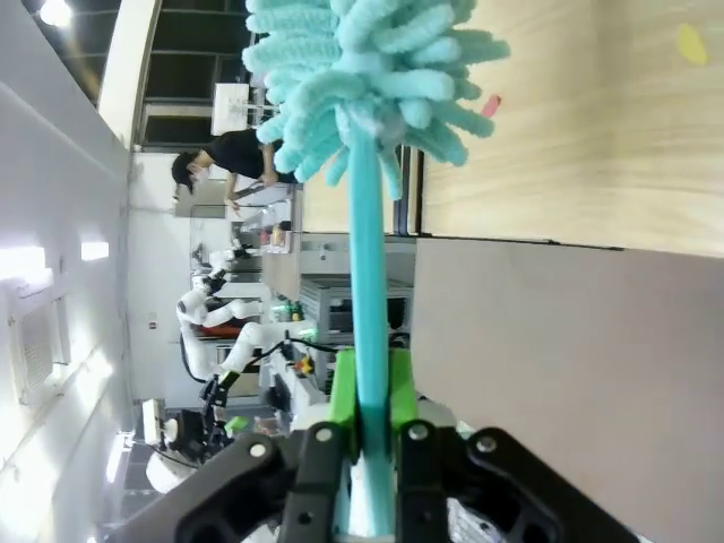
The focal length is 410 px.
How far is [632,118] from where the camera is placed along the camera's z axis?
0.530 feet

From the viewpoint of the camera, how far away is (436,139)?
0.141 meters

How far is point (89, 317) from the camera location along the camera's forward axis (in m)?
3.676

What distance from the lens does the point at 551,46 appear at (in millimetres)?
202

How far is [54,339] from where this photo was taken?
2629mm

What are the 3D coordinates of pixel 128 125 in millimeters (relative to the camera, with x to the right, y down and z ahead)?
(-3040, -2012, 4470)

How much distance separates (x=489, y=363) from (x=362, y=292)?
28.04 inches

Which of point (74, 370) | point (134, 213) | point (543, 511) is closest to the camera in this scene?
point (543, 511)

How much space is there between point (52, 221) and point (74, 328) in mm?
1069

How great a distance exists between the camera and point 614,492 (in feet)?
1.553

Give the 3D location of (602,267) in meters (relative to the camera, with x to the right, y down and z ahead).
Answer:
(0.353, -0.017, 0.528)

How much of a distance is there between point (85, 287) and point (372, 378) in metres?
4.465

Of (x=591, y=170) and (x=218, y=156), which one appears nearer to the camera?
(x=591, y=170)

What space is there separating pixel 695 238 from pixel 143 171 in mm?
6063

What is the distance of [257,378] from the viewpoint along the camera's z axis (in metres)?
3.209

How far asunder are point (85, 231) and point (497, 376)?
427.1 cm

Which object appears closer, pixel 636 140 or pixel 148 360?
pixel 636 140

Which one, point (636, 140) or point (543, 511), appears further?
point (636, 140)

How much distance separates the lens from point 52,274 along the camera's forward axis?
2700 millimetres

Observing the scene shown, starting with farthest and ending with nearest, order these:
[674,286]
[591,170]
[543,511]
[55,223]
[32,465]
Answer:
[55,223], [32,465], [674,286], [591,170], [543,511]

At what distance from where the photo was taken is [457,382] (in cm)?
86.8

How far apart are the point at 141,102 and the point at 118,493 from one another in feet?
16.319

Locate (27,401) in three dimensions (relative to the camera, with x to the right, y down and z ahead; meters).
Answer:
(-2.207, 0.806, 1.967)
